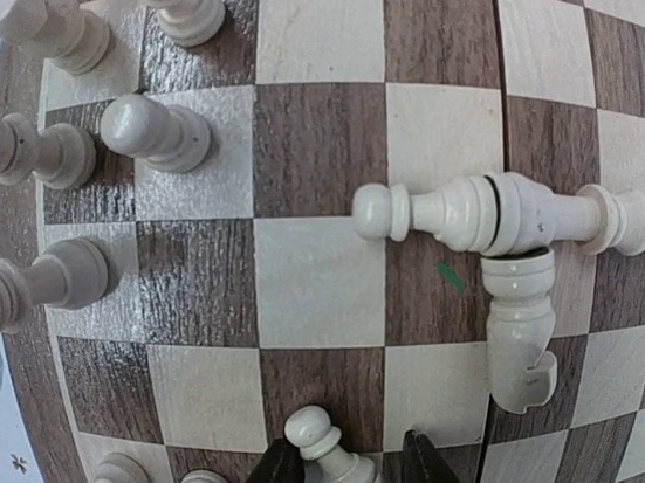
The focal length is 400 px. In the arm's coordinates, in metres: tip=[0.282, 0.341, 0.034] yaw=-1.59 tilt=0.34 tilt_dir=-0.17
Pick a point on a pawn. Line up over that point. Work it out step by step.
Pawn: pixel (333, 463)
Where the gripper would land: (349, 452)
Offset right in the image: about -0.004 m
Offset up in the image: about -0.001 m
Image right, in the arm's axes = (cos(yaw), sin(yaw)) = (cos(-1.59), sin(-1.59)) = (-0.019, -1.000)
Image up, in the arm's axes = (-sin(yaw), cos(yaw)) = (1.000, -0.019)
Move = offset right * image right + offset up * image up = -0.004 * (-0.019, -1.000) + (-0.001) * (1.000, -0.019) = (-0.001, 0.004) m
Target = tip + move = (0.282, 0.341) + (-0.001, 0.004) = (0.281, 0.345) m
Length of the move = sqrt((-0.001)^2 + 0.004^2) = 0.004 m
Lined up already (within 0.02 m)? 0.004 < 0.02, so yes
